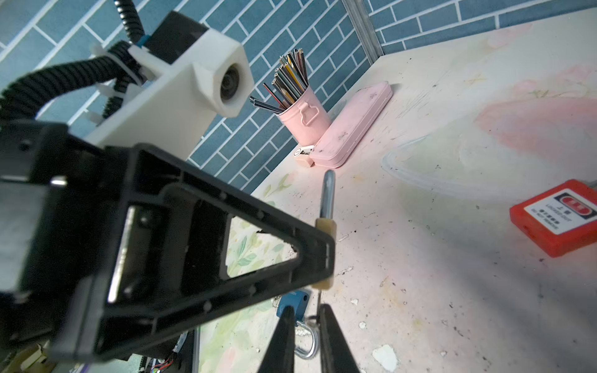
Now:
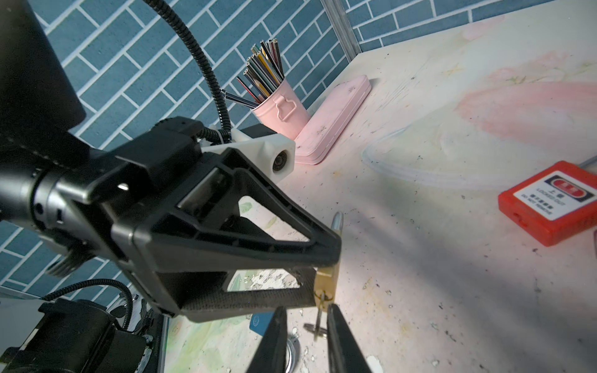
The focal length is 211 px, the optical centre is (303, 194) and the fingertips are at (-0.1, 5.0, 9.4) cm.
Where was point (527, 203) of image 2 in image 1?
[535, 217]
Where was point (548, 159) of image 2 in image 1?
[562, 175]
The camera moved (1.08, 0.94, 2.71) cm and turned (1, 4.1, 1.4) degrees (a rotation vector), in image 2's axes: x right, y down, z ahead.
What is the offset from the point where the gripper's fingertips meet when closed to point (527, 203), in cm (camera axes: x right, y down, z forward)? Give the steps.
Match in image 1: (535, 217)
Lens distortion: small
With the camera's turn undone = (535, 217) rotated by (-1, -4.1, -1.4) degrees = (505, 214)
Parallax in x = 505 - 527 = -22 px
Pixels from centre = 505 - 303 = 202 px
Depth = (focal length * move right - pixels from centre * move ahead) / parallax = (211 * 1.08 - 202 * 2.71) / (-22) = (227.88 - 547.42) / (-22) = -319.54 / (-22) = 14.5 cm
Right of the camera = (x - centre x) * depth / focal length = (527 - 303) * 14.5 / 211 = 15.4 cm
Down from the camera = (y - centre y) * depth / focal length = (203 - 194) * 14.5 / 211 = 0.6 cm
From the fingertips = (right, down, depth) - fingertips = (15.4, 0.6, 14.5) - (-0.1, 5.0, 9.4) = (15.5, -4.4, 5.1) cm
Would closing now pinch that exact spot? no
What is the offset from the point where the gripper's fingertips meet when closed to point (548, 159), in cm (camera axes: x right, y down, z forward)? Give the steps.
Match in image 1: (562, 175)
Lens distortion: small
With the camera's turn undone = (562, 175) rotated by (-1, -4.1, -1.4) degrees = (526, 174)
Parallax in x = 526 - 548 = -22 px
Pixels from centre = 526 - 303 = 223 px
Depth = (focal length * move right - pixels from centre * move ahead) / parallax = (211 * 1.08 - 223 * 2.71) / (-22) = (227.88 - 604.33) / (-22) = -376.45 / (-22) = 17.1 cm
Right of the camera = (x - centre x) * depth / focal length = (548 - 303) * 17.1 / 211 = 19.9 cm
Down from the camera = (y - centre y) * depth / focal length = (159 - 194) * 17.1 / 211 = -2.8 cm
From the fingertips = (right, down, depth) - fingertips = (19.9, -2.8, 17.1) - (-0.1, 5.0, 9.4) = (20.0, -7.8, 7.7) cm
Would closing now pinch that exact spot? no
